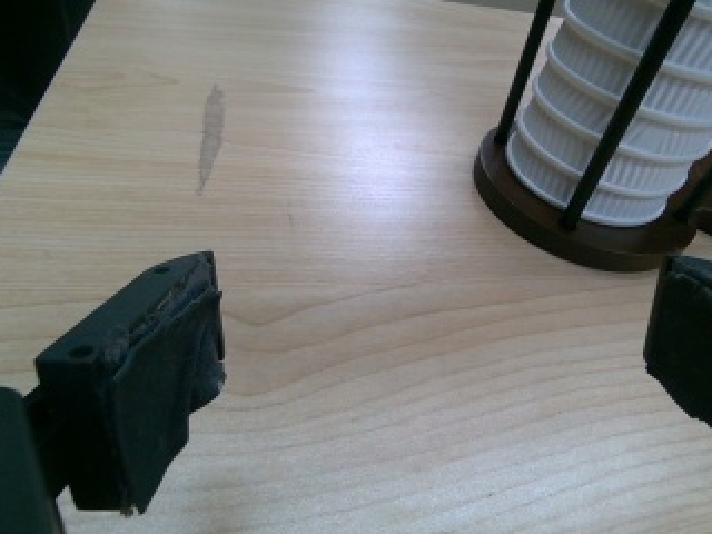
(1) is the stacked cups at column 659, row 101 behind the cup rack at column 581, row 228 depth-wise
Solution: No
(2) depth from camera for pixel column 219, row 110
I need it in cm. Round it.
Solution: 25
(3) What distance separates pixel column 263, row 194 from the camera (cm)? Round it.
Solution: 20
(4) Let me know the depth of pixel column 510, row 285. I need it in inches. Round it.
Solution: 7
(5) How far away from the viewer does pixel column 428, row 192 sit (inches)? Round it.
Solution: 9
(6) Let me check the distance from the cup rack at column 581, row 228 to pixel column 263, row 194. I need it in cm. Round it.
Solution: 14
